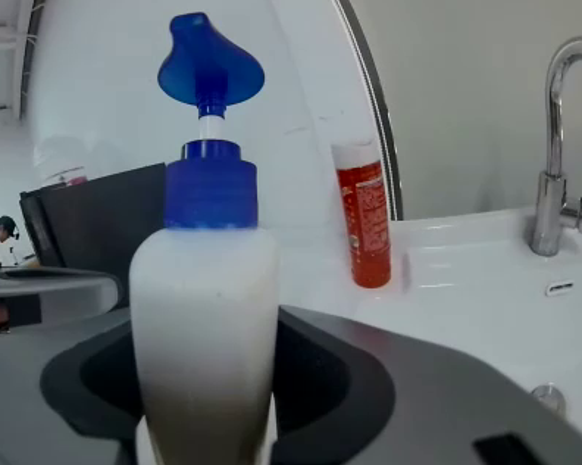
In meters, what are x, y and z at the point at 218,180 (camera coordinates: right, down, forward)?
(-0.022, -0.016, 0.065)

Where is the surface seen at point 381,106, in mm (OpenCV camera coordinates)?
(212, -261, 449)

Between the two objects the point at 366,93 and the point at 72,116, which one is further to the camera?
the point at 72,116

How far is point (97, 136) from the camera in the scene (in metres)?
0.637

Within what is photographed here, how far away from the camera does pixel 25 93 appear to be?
101.3 cm

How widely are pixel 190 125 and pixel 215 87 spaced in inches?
19.20

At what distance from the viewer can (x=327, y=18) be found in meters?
0.270

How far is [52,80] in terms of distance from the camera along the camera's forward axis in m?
0.638

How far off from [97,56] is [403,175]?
3.570 feet

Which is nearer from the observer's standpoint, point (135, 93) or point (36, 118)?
point (135, 93)

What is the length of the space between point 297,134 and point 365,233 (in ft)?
0.690

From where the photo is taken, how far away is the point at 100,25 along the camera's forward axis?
1.266 ft

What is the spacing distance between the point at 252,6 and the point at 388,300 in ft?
1.756

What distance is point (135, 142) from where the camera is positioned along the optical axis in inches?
21.96

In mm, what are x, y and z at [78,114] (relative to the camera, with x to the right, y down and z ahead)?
(-985, -544, 637)

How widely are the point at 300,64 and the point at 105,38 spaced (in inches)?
30.02

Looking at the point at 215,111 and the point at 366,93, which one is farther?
the point at 366,93

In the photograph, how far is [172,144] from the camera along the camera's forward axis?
505 mm

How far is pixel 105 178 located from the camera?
1.269 feet

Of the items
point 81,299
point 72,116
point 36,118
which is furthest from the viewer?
point 36,118

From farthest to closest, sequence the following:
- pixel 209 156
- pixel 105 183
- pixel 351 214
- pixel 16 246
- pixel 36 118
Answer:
pixel 16 246, pixel 36 118, pixel 105 183, pixel 351 214, pixel 209 156

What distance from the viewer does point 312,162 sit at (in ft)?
1.321

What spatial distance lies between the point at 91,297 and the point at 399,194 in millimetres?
575
